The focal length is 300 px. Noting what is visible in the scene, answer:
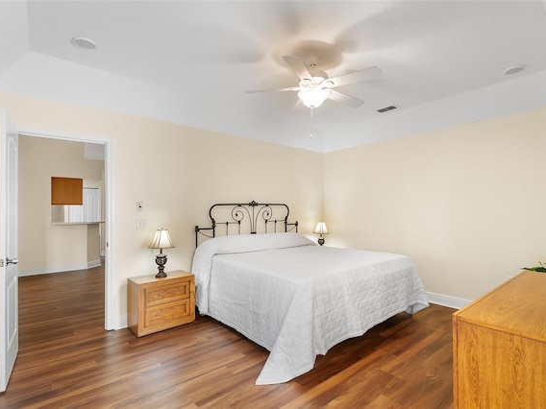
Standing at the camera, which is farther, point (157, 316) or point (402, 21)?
point (157, 316)

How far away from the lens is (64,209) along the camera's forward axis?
6536 mm

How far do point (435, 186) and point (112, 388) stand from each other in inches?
164

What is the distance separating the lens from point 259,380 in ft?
7.24

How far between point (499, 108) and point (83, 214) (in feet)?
26.8

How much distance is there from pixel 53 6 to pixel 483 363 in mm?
3161

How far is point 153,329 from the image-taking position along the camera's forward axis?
3.11 m

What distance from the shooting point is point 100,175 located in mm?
7176

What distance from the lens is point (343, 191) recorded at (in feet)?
17.2

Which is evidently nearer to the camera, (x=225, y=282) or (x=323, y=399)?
(x=323, y=399)

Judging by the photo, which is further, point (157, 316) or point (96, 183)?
point (96, 183)

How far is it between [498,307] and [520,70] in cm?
285

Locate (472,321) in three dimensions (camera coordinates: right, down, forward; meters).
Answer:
(0.78, 0.45, 1.14)

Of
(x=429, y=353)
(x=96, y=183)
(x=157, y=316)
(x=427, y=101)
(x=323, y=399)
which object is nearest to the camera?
(x=323, y=399)

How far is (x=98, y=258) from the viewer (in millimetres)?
6943

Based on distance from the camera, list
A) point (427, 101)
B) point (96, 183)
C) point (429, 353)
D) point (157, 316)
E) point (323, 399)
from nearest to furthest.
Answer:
point (323, 399) < point (429, 353) < point (157, 316) < point (427, 101) < point (96, 183)

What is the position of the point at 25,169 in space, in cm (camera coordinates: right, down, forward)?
(-480, -68, 591)

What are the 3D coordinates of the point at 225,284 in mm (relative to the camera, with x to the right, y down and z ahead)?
(-503, 855, 3190)

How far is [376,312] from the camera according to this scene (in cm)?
290

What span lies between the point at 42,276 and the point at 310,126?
5.68 meters

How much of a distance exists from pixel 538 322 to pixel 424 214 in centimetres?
324

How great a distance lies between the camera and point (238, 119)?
4.25 meters

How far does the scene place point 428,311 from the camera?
12.2 ft
